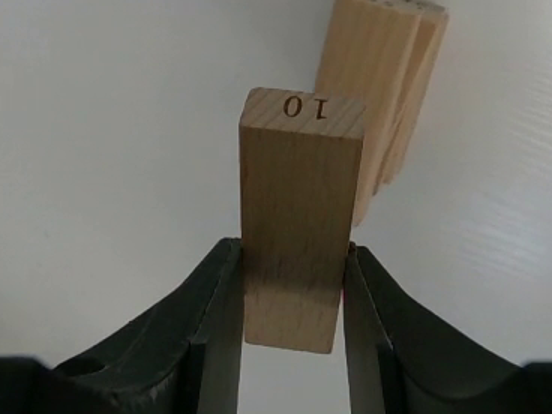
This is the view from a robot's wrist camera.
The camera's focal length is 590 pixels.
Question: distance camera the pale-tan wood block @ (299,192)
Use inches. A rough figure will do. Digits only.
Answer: 5

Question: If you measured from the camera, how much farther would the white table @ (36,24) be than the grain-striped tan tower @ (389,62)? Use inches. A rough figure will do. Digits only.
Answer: 6

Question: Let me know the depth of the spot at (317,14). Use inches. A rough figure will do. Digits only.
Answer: 11

